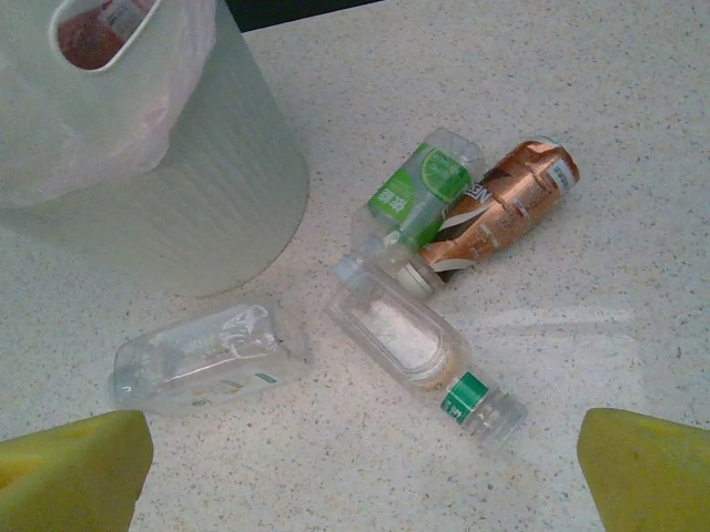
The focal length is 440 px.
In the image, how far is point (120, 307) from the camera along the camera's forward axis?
1.540 feet

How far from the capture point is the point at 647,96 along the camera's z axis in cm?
39.6

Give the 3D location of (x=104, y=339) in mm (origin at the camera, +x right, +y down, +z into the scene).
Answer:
(-268, 74, 459)

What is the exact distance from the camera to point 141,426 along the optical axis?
9.1 cm

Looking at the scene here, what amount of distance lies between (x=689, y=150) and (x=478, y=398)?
28.6 centimetres

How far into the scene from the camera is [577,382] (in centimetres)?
32.3

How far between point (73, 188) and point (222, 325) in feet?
0.446

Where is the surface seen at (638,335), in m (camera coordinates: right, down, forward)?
(0.212, 0.049, 0.324)

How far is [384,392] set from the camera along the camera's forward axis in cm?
35.9

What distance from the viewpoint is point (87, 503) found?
73 mm

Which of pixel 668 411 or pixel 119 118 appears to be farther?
pixel 668 411

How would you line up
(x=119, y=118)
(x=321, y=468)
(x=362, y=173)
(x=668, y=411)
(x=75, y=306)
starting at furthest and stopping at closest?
(x=75, y=306) → (x=362, y=173) → (x=321, y=468) → (x=668, y=411) → (x=119, y=118)

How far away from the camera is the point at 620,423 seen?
8.0 centimetres

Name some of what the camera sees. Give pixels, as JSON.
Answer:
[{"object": "green band", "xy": [465, 396]}]

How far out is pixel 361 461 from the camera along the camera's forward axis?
343 mm

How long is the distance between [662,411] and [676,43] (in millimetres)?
345

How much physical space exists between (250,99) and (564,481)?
14.12 inches

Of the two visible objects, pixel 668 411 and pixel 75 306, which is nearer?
pixel 668 411
